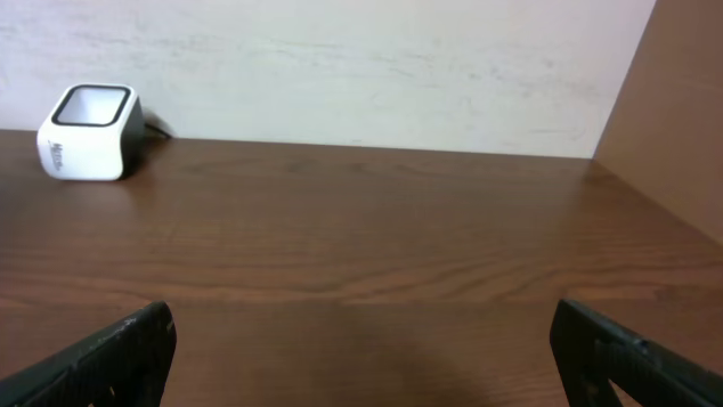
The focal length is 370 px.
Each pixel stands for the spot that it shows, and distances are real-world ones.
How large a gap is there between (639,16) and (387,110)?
0.39 metres

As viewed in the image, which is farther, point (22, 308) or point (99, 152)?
point (99, 152)

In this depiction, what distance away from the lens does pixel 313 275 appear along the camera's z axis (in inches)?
13.08

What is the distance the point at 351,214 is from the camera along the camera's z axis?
421 millimetres

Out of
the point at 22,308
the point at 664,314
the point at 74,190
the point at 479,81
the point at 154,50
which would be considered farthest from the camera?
the point at 479,81

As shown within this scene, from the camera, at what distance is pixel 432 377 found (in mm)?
254

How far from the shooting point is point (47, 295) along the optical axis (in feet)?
0.94

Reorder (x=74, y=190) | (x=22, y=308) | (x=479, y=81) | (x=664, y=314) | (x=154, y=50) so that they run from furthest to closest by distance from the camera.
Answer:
1. (x=479, y=81)
2. (x=154, y=50)
3. (x=74, y=190)
4. (x=664, y=314)
5. (x=22, y=308)

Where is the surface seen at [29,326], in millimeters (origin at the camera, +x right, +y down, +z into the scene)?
(-239, 89, 262)

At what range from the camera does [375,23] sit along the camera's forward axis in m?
0.50

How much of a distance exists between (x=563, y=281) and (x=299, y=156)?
0.37 m

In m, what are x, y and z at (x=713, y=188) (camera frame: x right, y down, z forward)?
(0.431, -0.018, 0.453)

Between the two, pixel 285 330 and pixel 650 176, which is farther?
pixel 650 176

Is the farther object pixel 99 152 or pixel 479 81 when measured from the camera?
pixel 479 81

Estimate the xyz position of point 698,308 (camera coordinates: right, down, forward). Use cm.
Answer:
(30.8, 9.6, 33.9)

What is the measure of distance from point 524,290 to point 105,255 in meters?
0.38

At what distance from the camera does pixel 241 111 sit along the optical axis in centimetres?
54.5

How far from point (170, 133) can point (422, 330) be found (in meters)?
0.47

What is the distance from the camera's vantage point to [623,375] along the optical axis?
71 millimetres

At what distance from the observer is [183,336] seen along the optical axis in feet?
0.87

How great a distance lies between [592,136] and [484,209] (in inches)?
12.19

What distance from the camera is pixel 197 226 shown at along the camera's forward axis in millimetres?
380

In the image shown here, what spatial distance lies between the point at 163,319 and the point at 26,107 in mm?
622
